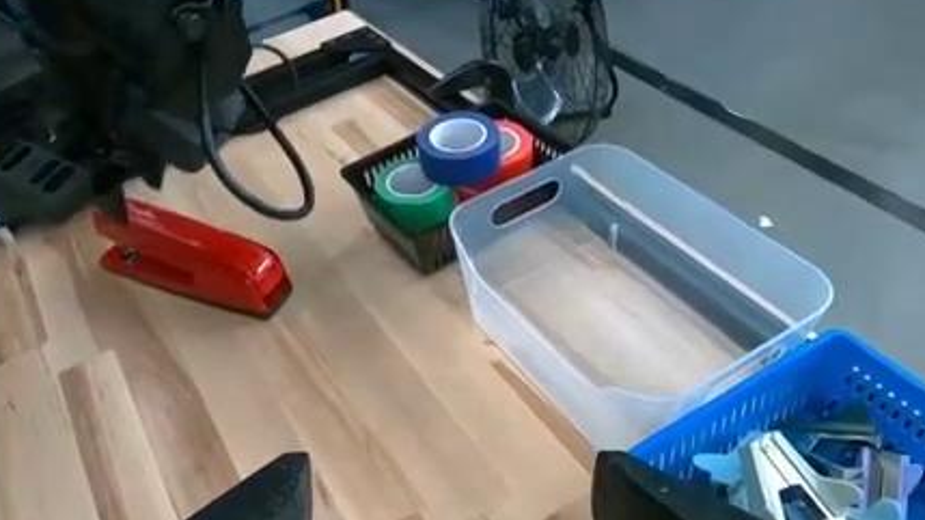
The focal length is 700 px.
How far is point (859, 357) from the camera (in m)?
0.369
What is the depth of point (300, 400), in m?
0.475
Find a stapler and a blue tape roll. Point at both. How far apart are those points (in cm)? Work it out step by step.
Stapler: pixel (175, 253), depth ~ 53.2 cm
Blue tape roll: pixel (458, 139), depth ~ 54.0 cm
Gap across the image ~ 23.5 cm
Depth gap = 54.0 - 53.2 = 0.8 cm
Distance = sqrt(gap across the image**2 + depth gap**2) = sqrt(23.5**2 + 0.8**2) = 23.5 cm
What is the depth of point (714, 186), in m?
1.905
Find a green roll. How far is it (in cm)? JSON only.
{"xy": [415, 199], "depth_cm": 51.8}
